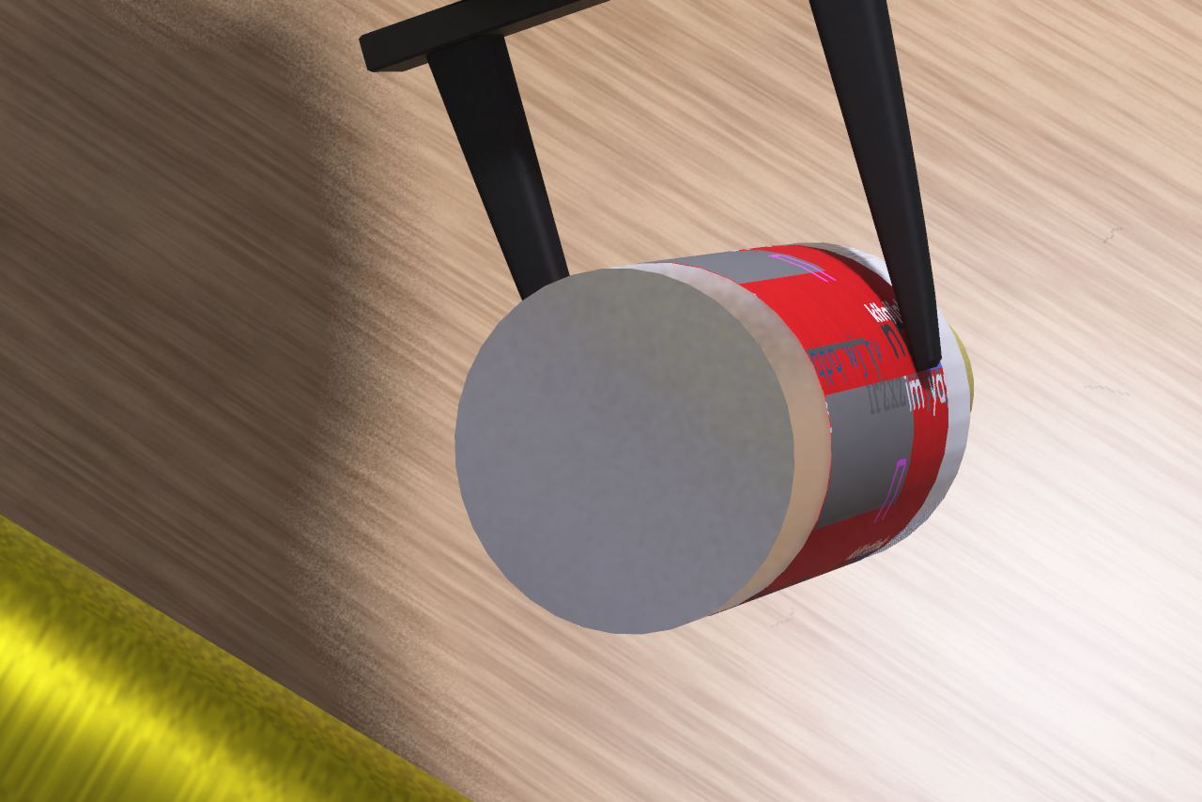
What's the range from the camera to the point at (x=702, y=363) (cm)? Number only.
52.5
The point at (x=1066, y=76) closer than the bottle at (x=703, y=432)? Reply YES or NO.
NO
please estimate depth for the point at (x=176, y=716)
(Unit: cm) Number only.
34.8
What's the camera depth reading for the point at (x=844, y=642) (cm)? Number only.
81.5
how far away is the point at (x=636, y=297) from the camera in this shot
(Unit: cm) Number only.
52.8
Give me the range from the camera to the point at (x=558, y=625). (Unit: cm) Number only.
81.8
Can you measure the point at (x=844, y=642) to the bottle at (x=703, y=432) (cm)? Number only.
29.5
